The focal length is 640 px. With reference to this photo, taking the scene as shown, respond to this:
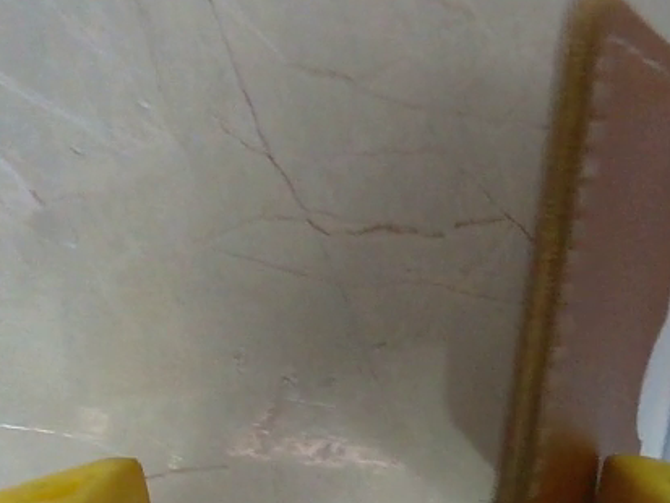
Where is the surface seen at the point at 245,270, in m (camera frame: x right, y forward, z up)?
(-0.016, 0.115, -0.003)

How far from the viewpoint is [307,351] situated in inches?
4.70

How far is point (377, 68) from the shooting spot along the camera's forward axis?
10.9 cm

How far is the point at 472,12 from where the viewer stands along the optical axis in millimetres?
108

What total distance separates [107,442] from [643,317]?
0.099m

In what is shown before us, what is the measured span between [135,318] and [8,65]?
0.047 metres

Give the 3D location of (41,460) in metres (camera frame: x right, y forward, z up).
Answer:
(-0.055, 0.121, -0.039)

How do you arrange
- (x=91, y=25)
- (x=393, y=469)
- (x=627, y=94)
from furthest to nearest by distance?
(x=393, y=469) → (x=91, y=25) → (x=627, y=94)

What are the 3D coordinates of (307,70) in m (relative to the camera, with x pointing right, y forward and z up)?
(-0.005, 0.108, 0.031)

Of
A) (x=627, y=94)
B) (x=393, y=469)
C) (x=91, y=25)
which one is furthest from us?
(x=393, y=469)

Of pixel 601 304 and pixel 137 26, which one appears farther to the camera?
pixel 137 26

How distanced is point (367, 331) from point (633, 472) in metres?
0.052

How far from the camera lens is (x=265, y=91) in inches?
4.28

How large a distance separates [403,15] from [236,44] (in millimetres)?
29

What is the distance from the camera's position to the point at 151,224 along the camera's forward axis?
0.113 metres

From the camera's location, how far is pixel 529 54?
110 millimetres

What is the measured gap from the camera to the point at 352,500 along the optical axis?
0.127m

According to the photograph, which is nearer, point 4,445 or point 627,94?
point 627,94

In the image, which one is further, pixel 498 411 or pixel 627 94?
pixel 498 411

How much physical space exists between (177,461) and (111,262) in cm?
4.0

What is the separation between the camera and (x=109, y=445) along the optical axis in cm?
12.1

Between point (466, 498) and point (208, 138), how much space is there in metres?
0.087

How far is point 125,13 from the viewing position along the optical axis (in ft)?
0.344
